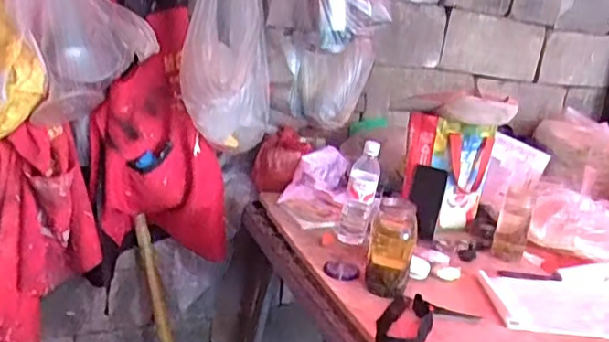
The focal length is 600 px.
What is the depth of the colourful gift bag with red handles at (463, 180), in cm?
145.4
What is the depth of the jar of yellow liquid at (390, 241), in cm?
113.4
